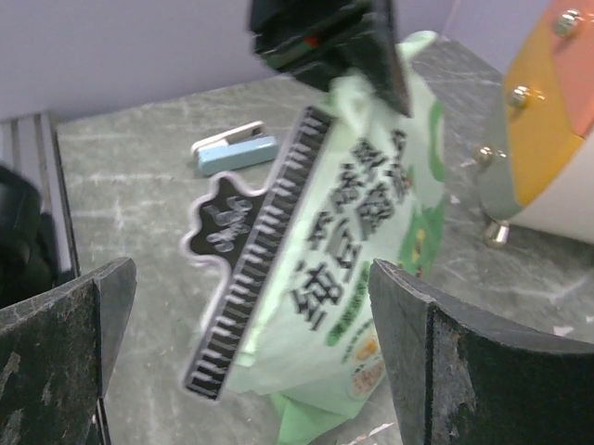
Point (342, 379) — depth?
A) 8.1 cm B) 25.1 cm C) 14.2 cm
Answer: B) 25.1 cm
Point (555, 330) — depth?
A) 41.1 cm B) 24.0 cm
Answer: A) 41.1 cm
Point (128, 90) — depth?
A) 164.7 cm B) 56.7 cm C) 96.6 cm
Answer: B) 56.7 cm
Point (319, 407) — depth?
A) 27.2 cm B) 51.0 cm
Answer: A) 27.2 cm
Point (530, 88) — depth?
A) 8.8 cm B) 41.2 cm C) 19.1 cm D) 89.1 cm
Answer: B) 41.2 cm
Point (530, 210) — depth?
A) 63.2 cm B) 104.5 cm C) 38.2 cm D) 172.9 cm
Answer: C) 38.2 cm
